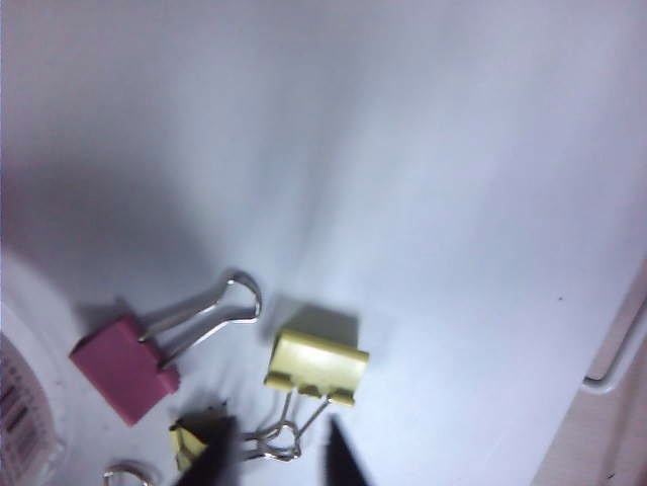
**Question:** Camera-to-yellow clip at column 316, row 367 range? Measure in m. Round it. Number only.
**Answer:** 0.13

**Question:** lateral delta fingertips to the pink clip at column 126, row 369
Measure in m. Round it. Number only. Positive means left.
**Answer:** +0.05

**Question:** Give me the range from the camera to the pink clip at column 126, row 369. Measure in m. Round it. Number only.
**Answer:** 0.12

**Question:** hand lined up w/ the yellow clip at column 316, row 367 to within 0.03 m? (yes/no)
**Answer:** yes

